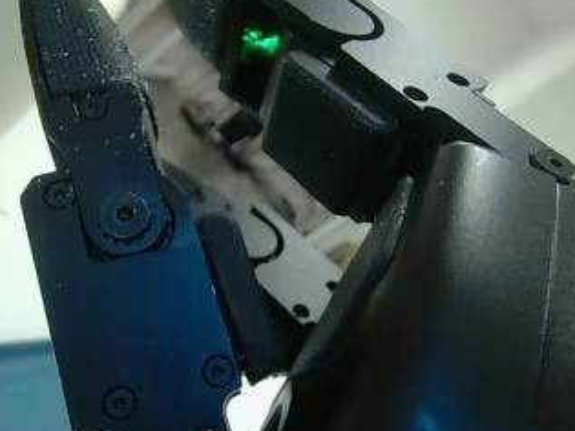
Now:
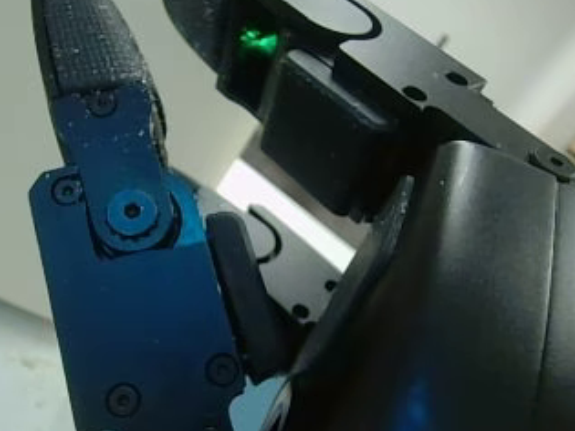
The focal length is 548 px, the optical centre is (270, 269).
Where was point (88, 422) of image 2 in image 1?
on the gripper
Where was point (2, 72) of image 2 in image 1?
out of view
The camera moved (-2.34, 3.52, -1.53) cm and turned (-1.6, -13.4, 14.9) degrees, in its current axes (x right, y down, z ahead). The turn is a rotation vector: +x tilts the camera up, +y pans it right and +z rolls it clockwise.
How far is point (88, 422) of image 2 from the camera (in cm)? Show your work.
Same point in image 1: it moves with the camera, so can't triangulate
Depth by eye ≈ 7.0 cm
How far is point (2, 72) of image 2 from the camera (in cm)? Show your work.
Same point in image 1: out of view, so can't triangulate
Depth by eye ≈ 20.0 cm
